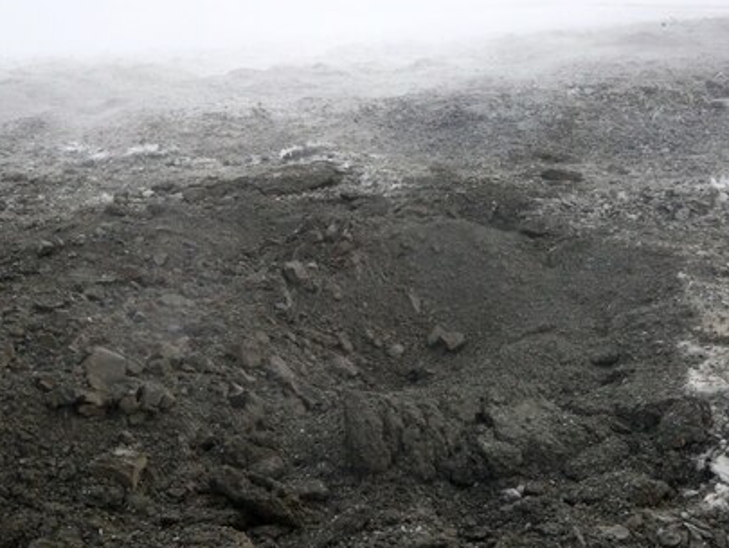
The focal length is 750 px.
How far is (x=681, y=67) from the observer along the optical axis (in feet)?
37.5

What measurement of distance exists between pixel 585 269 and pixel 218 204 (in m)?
3.11

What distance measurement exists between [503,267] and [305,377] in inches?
73.7

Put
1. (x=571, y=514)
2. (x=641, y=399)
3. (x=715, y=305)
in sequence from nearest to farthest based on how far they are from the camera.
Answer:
(x=571, y=514)
(x=641, y=399)
(x=715, y=305)

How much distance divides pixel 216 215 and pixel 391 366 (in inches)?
87.1

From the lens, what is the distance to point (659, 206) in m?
6.39

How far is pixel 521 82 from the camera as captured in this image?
1122 centimetres

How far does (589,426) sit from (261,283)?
98.6 inches

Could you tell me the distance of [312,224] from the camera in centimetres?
600

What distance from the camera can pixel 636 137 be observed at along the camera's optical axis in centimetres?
846

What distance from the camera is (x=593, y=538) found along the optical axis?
2931mm

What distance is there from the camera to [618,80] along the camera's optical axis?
10560mm

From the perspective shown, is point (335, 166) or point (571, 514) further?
point (335, 166)

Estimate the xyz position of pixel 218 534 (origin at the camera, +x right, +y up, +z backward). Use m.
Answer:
(-0.62, -1.11, -3.22)

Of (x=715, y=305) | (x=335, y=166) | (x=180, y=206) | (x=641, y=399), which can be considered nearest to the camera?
(x=641, y=399)

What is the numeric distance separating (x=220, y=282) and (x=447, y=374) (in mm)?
1736

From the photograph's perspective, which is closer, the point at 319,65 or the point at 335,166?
the point at 335,166

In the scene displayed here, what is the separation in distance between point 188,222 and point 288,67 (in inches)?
423

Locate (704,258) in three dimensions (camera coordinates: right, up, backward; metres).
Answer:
(2.50, 0.11, -5.31)

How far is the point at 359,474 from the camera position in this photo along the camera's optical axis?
12.3 feet

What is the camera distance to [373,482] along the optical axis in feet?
12.1

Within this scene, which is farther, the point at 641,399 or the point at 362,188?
the point at 362,188

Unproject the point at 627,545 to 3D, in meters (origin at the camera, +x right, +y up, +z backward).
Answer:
(1.05, -1.08, -2.89)
